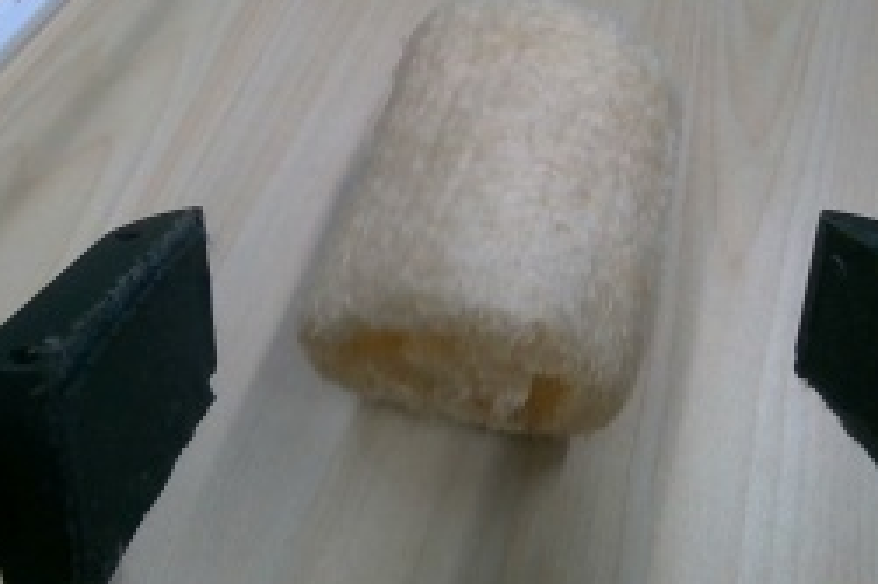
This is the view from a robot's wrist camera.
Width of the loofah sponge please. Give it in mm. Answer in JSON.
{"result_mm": 58}
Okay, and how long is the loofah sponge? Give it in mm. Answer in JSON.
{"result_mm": 84}
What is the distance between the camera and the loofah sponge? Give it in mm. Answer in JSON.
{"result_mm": 116}
